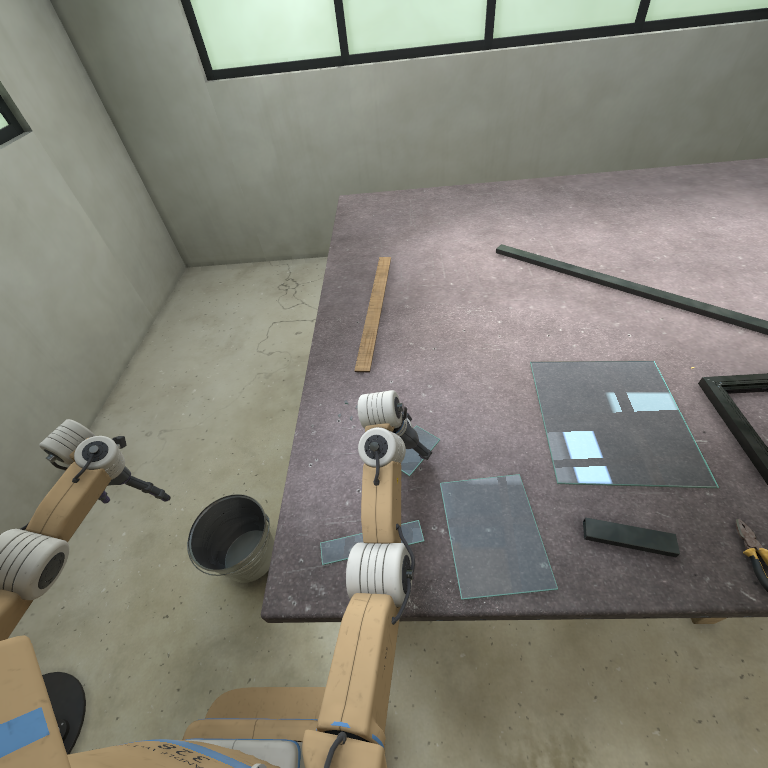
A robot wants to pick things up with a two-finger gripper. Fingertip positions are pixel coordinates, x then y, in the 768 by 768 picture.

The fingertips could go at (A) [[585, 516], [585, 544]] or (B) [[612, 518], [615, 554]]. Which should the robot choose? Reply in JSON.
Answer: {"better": "B", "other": "off_balance"}

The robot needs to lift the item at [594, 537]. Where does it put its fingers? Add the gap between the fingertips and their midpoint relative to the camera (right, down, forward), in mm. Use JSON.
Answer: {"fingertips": [[626, 523], [630, 553]], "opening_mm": 60, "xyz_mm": [476, 301, 794]}

